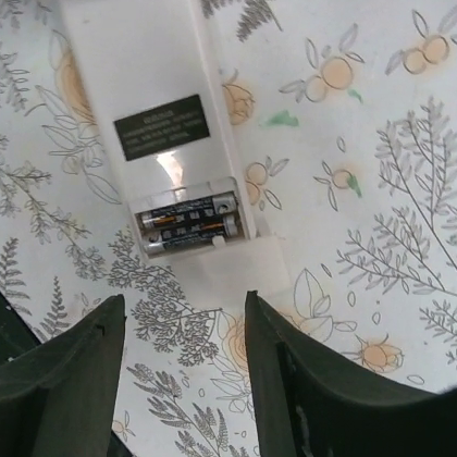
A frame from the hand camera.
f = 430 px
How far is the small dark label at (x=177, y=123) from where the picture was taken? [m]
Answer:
0.170 meters
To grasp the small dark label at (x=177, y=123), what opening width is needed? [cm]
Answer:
1.6 centimeters
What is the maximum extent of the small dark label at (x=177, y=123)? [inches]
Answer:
1.4 inches
